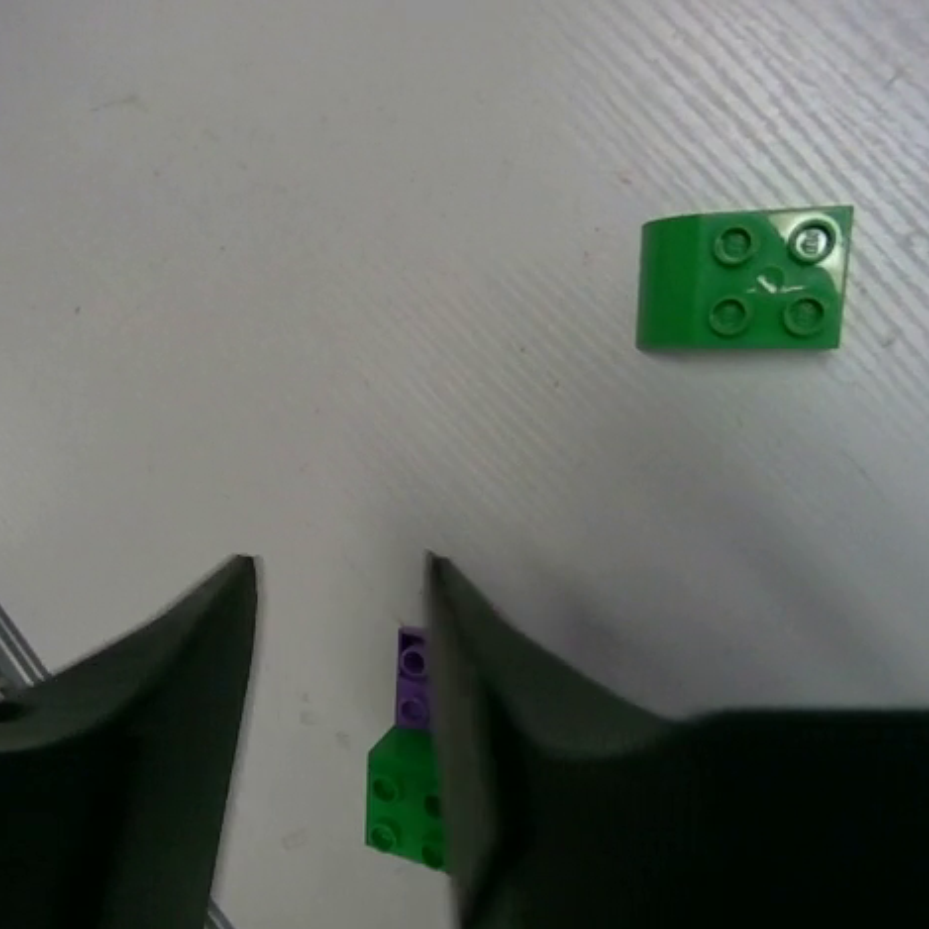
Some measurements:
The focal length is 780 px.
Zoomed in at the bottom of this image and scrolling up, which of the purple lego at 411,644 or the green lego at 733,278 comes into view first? The purple lego.
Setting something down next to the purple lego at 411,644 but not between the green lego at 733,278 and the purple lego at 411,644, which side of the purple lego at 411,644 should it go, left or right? Left.
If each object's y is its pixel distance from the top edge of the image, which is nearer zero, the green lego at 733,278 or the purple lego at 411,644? The green lego.
